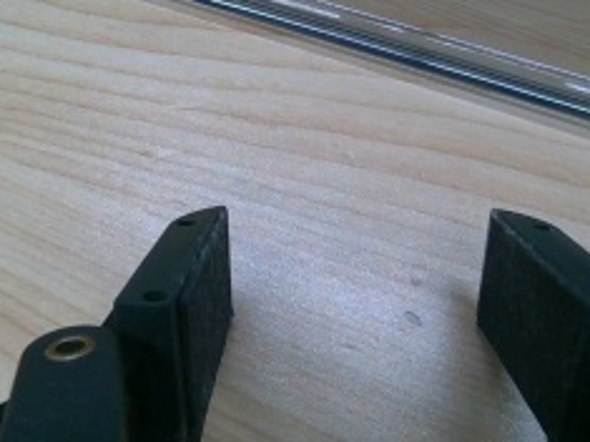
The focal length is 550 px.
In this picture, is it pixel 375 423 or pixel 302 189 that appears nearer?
pixel 375 423

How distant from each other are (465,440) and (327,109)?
80 millimetres

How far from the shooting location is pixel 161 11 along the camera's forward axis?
0.501ft

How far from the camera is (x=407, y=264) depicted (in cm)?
11.1

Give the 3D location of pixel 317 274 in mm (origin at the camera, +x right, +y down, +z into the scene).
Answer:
(5, 11, 111)

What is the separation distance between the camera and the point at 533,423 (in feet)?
0.311

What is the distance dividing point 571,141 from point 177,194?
0.092 m

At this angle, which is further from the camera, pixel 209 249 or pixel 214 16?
pixel 214 16

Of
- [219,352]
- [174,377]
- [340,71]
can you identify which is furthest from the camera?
[340,71]

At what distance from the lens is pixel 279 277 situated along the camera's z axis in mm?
110

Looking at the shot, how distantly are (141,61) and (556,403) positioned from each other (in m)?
0.122

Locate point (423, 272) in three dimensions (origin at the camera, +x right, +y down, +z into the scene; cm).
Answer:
(2.6, 1.1, 11.0)

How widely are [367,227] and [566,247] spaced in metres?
0.044

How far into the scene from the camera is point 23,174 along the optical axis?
0.125 m

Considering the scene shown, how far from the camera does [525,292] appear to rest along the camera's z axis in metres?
0.080

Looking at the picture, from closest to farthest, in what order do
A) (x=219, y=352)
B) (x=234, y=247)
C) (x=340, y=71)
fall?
(x=219, y=352) → (x=234, y=247) → (x=340, y=71)

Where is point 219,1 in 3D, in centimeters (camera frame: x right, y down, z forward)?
(-2.1, -6.1, 15.3)

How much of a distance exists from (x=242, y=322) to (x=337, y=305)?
19 millimetres

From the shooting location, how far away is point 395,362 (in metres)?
0.101

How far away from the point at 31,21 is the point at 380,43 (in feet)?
0.312

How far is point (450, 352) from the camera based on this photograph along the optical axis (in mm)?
102

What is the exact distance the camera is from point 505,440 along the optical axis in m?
0.093

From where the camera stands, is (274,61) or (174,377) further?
(274,61)
